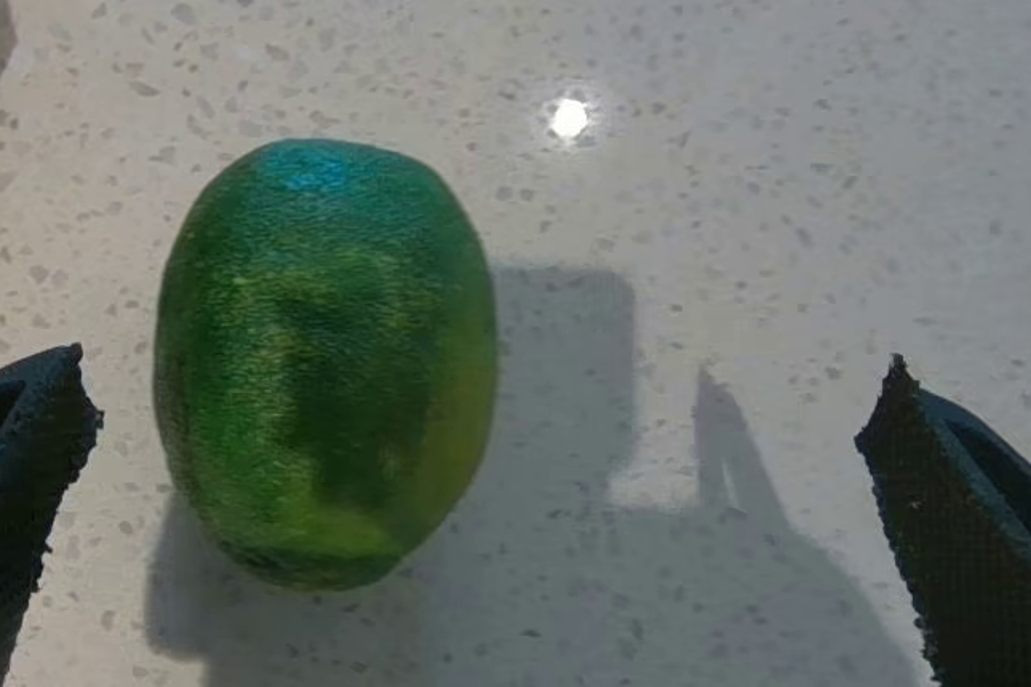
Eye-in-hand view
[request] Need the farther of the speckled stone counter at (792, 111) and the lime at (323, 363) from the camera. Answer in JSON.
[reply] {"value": "speckled stone counter"}
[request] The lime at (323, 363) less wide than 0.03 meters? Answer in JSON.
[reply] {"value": false}
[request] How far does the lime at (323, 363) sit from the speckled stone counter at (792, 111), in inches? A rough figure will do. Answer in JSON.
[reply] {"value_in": 6}
